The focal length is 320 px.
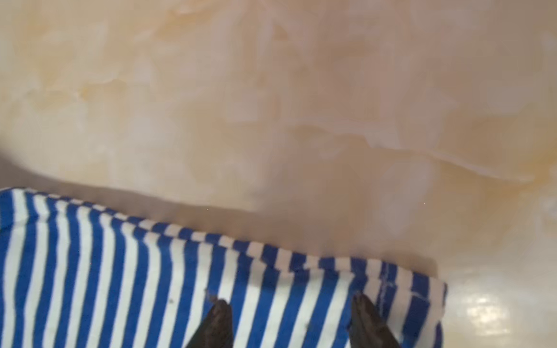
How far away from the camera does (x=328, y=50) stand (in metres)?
0.095

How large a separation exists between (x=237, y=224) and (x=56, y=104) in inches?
3.07

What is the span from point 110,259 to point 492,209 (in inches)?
5.26

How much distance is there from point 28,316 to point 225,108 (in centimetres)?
12.1

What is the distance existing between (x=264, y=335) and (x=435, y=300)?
5.9cm

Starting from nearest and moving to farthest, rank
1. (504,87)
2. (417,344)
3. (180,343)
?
(504,87), (417,344), (180,343)

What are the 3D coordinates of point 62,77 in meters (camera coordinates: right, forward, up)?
(-0.078, 0.116, 0.033)

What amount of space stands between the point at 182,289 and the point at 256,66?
0.263 ft

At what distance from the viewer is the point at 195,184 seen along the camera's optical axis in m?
0.115

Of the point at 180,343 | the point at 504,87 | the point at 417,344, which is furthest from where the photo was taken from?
the point at 180,343

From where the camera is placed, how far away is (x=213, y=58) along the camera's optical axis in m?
0.103

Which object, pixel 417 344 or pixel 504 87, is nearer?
pixel 504 87

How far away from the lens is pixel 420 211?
10.1cm

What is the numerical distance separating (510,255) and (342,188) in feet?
0.177

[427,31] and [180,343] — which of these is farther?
[180,343]

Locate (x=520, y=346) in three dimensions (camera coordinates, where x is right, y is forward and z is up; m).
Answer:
(0.077, 0.106, -0.050)

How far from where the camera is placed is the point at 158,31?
104mm

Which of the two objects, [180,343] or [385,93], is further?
[180,343]

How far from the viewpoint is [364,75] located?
0.310 ft

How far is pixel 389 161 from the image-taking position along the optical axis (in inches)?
3.92

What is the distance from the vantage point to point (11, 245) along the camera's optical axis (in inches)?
5.43

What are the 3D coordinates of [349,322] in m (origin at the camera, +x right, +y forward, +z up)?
(0.024, 0.114, -0.046)

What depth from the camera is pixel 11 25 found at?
11.5 centimetres
